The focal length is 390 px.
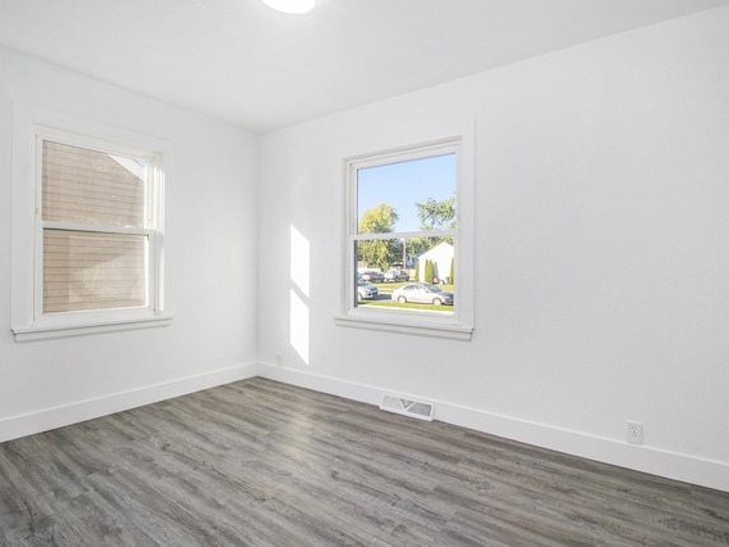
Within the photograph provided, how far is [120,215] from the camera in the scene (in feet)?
11.6

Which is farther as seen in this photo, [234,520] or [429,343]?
[429,343]

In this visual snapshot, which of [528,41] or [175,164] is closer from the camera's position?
[528,41]

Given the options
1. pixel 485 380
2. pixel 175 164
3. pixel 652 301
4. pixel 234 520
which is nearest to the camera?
pixel 234 520

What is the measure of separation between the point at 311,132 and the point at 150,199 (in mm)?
1657

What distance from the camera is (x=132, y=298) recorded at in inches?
144

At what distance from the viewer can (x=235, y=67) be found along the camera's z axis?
297cm

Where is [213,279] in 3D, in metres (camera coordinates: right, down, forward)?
(-1.56, 0.06, 4.12)

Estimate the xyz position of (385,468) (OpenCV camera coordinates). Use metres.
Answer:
(0.13, 1.20, 2.41)

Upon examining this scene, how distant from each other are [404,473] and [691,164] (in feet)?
8.10

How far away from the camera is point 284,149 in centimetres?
426

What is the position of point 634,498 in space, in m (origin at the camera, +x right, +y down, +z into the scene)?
(1.45, 1.21, 2.05)

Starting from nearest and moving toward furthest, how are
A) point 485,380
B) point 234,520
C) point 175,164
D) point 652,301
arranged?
1. point 234,520
2. point 652,301
3. point 485,380
4. point 175,164

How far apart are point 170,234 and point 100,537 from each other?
8.44 feet

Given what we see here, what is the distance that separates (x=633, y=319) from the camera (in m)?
2.38

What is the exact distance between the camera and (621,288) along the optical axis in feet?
7.93

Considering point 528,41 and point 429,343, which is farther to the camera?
point 429,343

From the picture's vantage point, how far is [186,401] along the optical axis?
366cm

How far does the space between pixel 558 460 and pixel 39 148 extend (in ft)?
14.2

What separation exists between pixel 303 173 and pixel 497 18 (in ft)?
7.63

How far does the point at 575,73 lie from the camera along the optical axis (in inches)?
101

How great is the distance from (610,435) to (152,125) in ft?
14.4

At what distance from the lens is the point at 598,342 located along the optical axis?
2.49 metres
